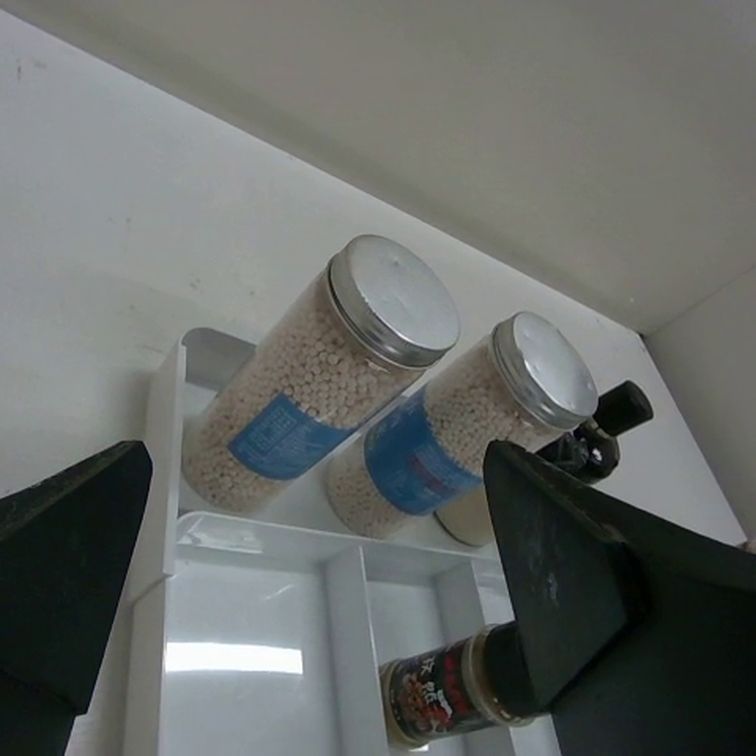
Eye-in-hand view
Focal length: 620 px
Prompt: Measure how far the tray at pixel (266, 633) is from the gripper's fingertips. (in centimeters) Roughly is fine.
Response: 17

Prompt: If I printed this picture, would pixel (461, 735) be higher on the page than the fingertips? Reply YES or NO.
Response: NO.

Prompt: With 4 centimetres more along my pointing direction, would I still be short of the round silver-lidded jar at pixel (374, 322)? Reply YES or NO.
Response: YES.

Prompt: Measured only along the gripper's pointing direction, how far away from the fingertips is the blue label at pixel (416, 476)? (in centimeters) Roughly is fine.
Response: 8

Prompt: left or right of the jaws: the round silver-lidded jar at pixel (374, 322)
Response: right

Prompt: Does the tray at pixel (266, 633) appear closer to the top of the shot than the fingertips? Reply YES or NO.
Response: NO.

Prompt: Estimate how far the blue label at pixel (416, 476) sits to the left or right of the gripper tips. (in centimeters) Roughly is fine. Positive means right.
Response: 5

